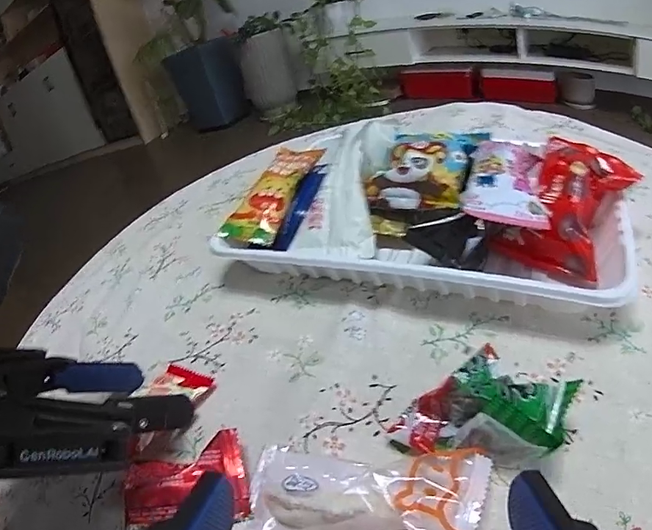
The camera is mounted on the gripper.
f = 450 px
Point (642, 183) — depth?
30.9 centimeters
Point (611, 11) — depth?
150.0 centimeters
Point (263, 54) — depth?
208.1 centimeters
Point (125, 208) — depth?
196.3 centimeters
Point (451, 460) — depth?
15.4 centimeters
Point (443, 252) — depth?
25.8 centimeters
